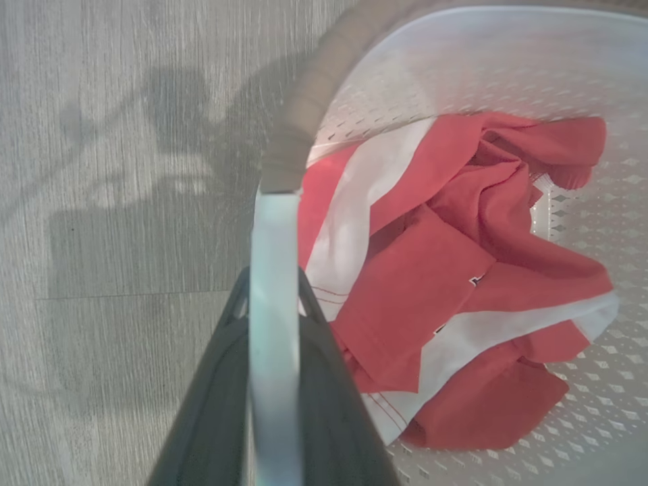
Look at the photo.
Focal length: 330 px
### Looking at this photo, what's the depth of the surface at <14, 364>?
19.3 centimetres

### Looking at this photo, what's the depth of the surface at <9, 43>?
16.3 centimetres

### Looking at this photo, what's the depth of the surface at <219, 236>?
22.3 centimetres

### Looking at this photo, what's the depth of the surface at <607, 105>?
19.8 centimetres

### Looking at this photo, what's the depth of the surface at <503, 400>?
23.4 centimetres

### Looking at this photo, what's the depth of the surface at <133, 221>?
20.3 centimetres

